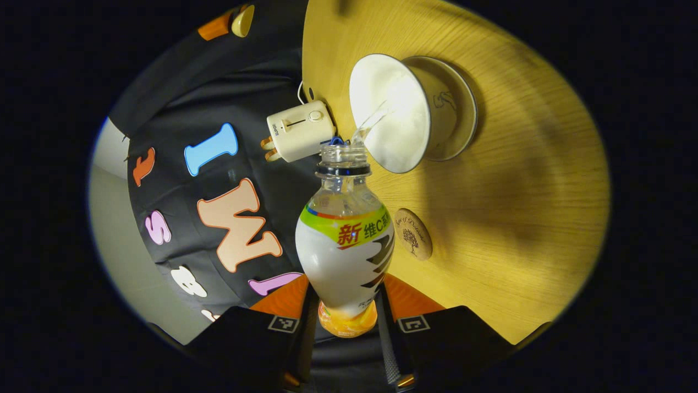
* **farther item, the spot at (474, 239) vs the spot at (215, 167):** The spot at (215, 167).
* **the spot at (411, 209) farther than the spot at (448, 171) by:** 0.10 m.
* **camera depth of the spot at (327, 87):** 0.36 m.
